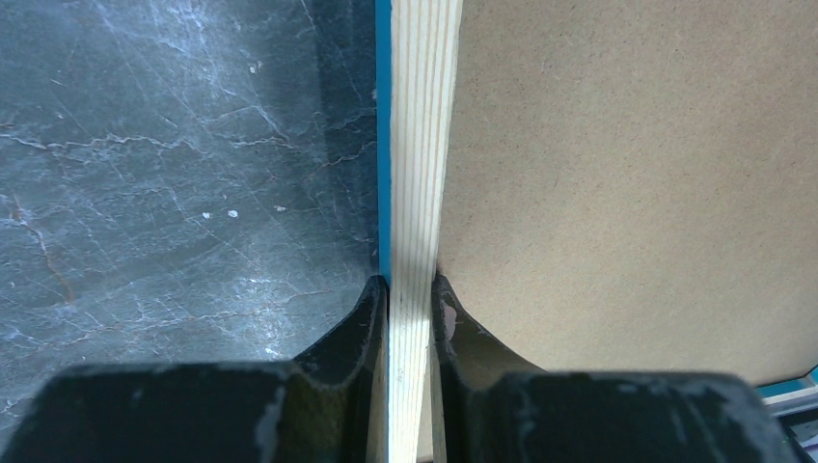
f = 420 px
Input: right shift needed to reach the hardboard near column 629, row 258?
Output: Yes
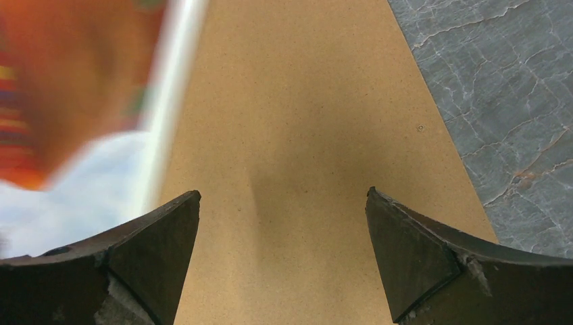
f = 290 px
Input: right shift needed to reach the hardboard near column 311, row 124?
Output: Yes
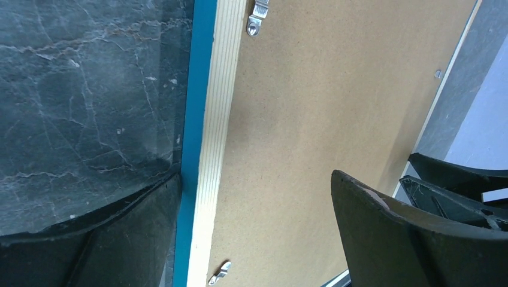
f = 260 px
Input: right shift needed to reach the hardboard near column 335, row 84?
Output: Yes
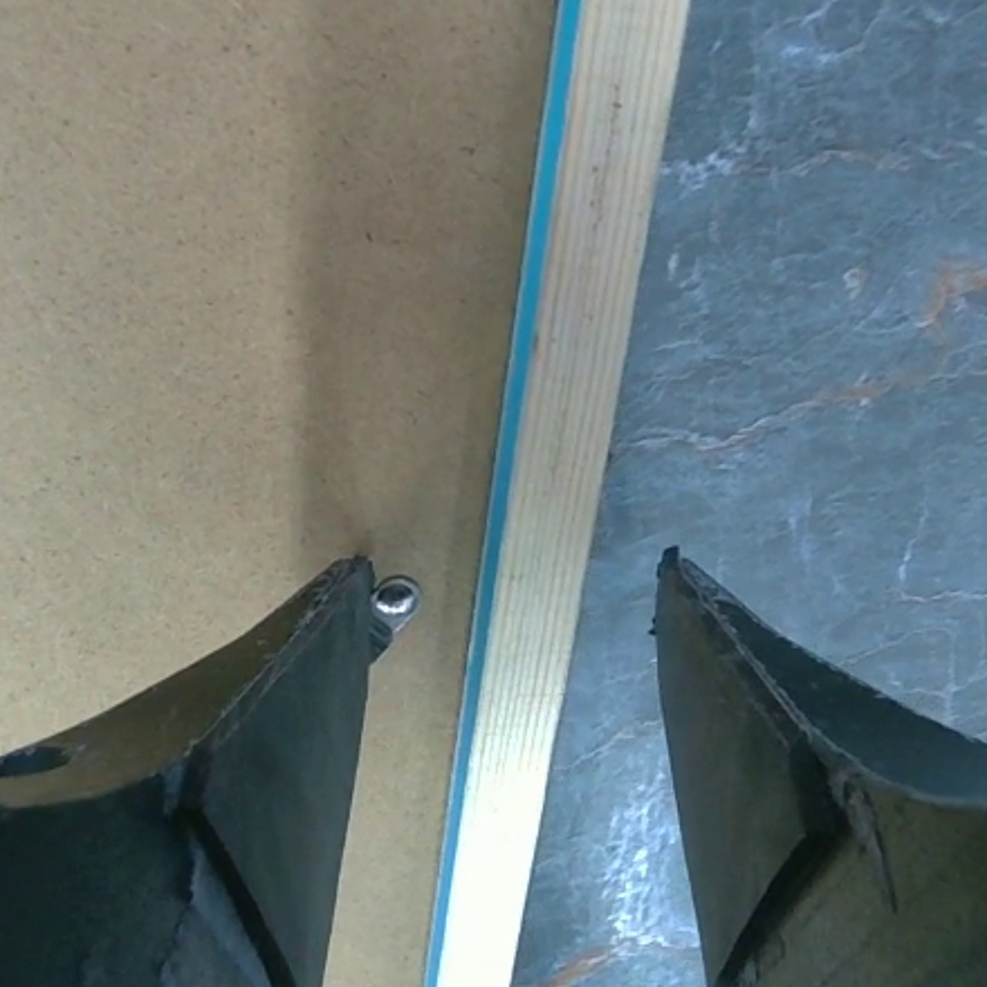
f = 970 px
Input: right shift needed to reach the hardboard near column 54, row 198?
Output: No
